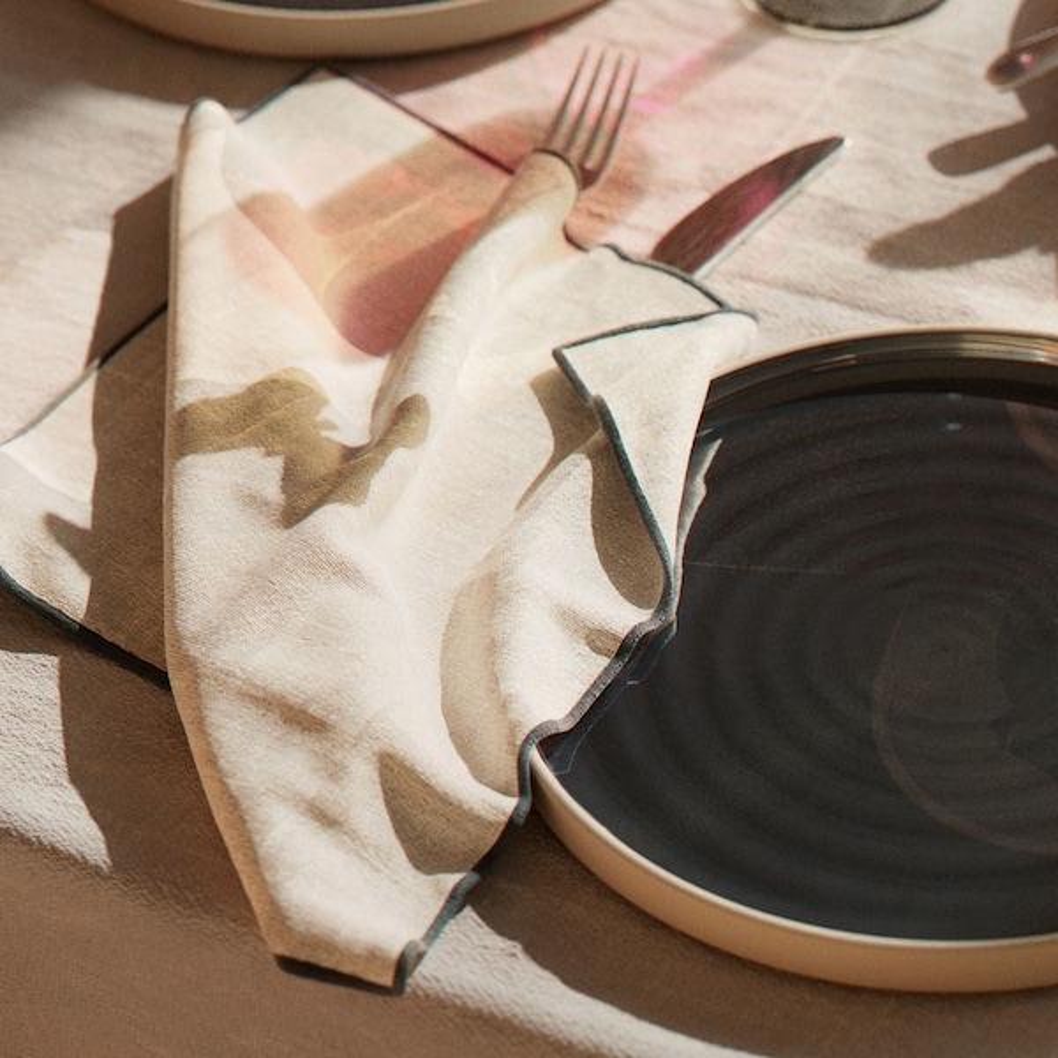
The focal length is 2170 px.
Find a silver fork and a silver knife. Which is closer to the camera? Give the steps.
Silver fork: at (591, 115), depth ≈ 67.6 cm
Silver knife: at (741, 207), depth ≈ 61.1 cm
Comparison: 61.1 < 67.6
Answer: silver knife
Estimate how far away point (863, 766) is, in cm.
47.1
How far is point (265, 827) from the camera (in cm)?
45.7
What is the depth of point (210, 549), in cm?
50.5
